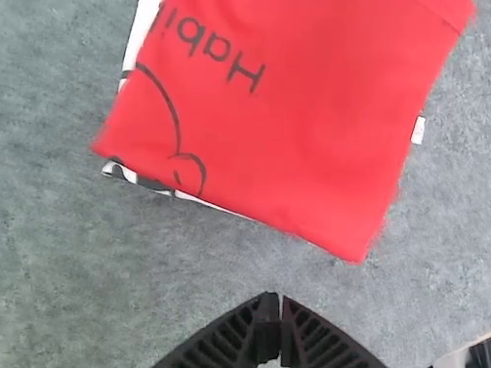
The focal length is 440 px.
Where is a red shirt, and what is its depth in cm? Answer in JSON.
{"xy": [291, 108], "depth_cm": 23.3}
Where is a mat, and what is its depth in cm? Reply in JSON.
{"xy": [104, 273], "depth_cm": 26.3}
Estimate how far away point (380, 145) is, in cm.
23.1
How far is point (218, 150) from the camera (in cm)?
22.7
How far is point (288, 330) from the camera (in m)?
0.118
